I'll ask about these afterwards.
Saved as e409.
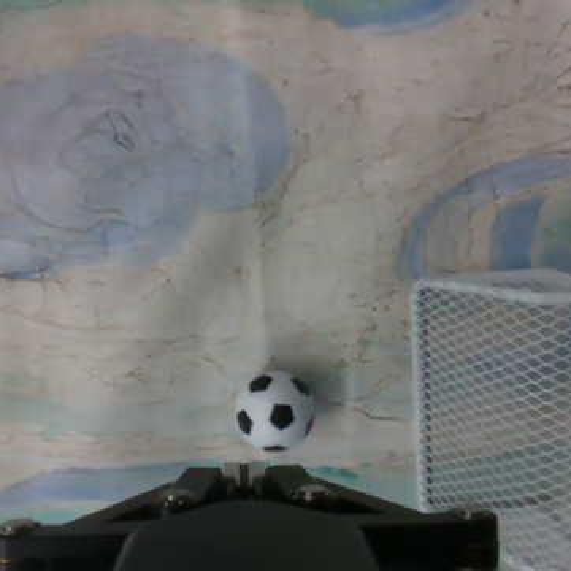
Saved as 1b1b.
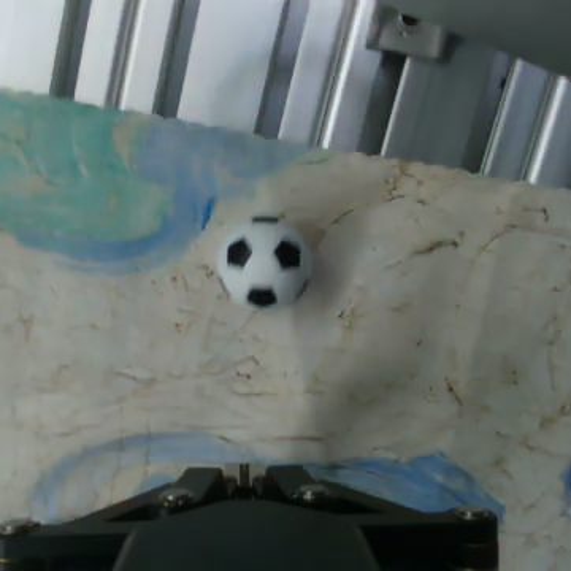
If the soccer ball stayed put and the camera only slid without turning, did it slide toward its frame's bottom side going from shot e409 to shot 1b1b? yes
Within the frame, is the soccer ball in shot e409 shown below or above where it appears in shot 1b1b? below
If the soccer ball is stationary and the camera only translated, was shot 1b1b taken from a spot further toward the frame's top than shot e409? no
